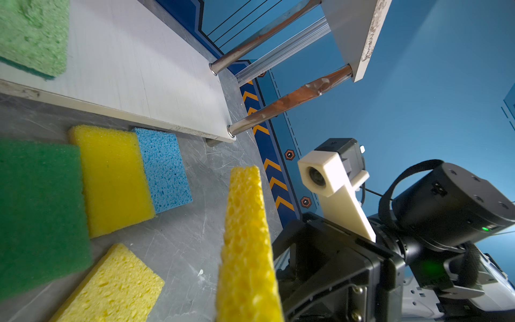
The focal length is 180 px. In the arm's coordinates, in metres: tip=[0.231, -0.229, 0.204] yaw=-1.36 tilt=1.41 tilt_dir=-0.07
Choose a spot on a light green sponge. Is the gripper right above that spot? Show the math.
Light green sponge: pixel (40, 35)
Where the gripper would land: (71, 300)
Error right in the picture ≈ -0.137 m
Error up in the picture ≈ 0.132 m
Picture right, in the arm's axes = (cos(yaw), sin(yaw)) = (cos(-1.36), sin(-1.36)) = (0.209, -0.978)
Picture up, in the arm's axes = (-sin(yaw), cos(yaw)) = (0.978, 0.209)
Move = error right × picture right + error up × picture up = -0.137 × (0.209, -0.978) + 0.132 × (0.978, 0.209) = (0.100, 0.162) m
Target = tip + move = (0.231, -0.229) + (0.100, 0.162) = (0.331, -0.067) m
Length of the move = √(0.100² + 0.162²) = 0.190 m
Lined up (within 0.02 m)? 0.190 ≥ 0.02, so no
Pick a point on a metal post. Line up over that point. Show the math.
Metal post: pixel (274, 27)
Where the gripper would land: (71, 300)
Error right in the picture ≈ 0.014 m
Error up in the picture ≈ 0.420 m
Picture right, in the arm's axes = (cos(yaw), sin(yaw)) = (cos(-1.36), sin(-1.36)) = (0.209, -0.978)
Picture up, in the arm's axes = (-sin(yaw), cos(yaw)) = (0.978, 0.209)
Move = error right × picture right + error up × picture up = 0.014 × (0.209, -0.978) + 0.420 × (0.978, 0.209) = (0.414, 0.074) m
Target = tip + move = (0.231, -0.229) + (0.414, 0.074) = (0.645, -0.155) m
Length of the move = √(0.414² + 0.074²) = 0.421 m
Lined up before moving (within 0.02 m)? 0.421 ≥ 0.02, so no
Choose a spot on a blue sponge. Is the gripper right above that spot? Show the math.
Blue sponge: pixel (165, 172)
Where the gripper would land: (71, 300)
Error right in the picture ≈ 0.033 m
Error up in the picture ≈ 0.157 m
Picture right, in the arm's axes = (cos(yaw), sin(yaw)) = (cos(-1.36), sin(-1.36)) = (0.209, -0.978)
Picture up, in the arm's axes = (-sin(yaw), cos(yaw)) = (0.978, 0.209)
Move = error right × picture right + error up × picture up = 0.033 × (0.209, -0.978) + 0.157 × (0.978, 0.209) = (0.160, 0.001) m
Target = tip + move = (0.231, -0.229) + (0.160, 0.001) = (0.391, -0.228) m
Length of the move = √(0.160² + 0.001²) = 0.160 m
Lined up (within 0.02 m)? 0.160 ≥ 0.02, so no
